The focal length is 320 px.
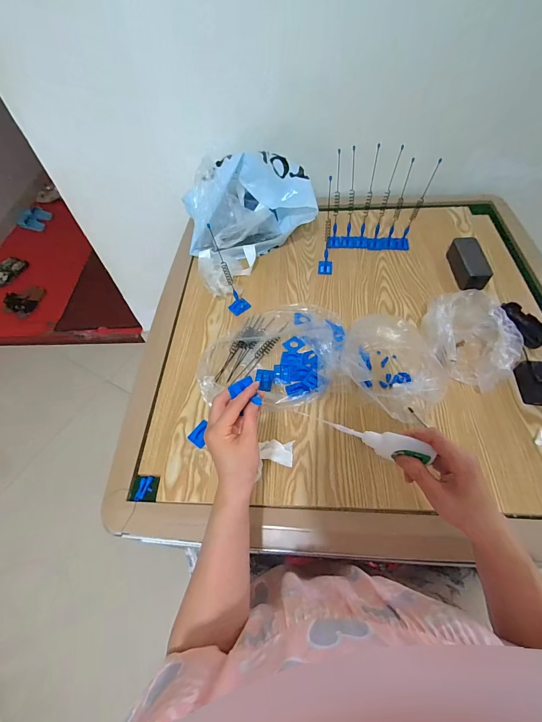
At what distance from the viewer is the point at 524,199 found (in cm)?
124.9

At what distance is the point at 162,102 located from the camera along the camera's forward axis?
36.14 inches

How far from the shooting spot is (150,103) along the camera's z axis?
92.7 cm

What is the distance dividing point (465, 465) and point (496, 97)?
1.47m

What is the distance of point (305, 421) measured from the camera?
23.21 inches

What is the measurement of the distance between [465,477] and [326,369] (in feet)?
1.07

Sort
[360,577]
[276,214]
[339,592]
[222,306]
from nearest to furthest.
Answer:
[339,592]
[360,577]
[222,306]
[276,214]

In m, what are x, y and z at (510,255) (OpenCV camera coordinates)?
(0.590, -0.261, 0.790)

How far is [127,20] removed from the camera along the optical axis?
2.543 feet

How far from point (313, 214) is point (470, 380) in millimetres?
506

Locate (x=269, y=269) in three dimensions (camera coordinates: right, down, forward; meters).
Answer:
(-0.004, -0.233, 0.812)

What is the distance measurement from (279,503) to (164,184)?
109.7 centimetres

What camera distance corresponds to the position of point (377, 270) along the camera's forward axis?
79.3cm

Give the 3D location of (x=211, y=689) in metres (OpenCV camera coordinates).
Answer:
(-0.047, 0.258, 0.251)

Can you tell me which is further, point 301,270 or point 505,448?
point 301,270

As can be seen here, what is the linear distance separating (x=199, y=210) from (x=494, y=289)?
0.72m

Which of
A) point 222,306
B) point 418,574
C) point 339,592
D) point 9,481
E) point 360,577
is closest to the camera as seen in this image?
point 339,592

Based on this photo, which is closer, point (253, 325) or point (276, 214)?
point (253, 325)

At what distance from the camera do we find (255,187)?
2.627 feet

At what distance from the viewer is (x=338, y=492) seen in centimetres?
52.6

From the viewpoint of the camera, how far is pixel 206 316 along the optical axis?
0.75 metres

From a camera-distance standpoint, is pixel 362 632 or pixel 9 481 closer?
pixel 362 632

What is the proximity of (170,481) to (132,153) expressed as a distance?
1045 millimetres
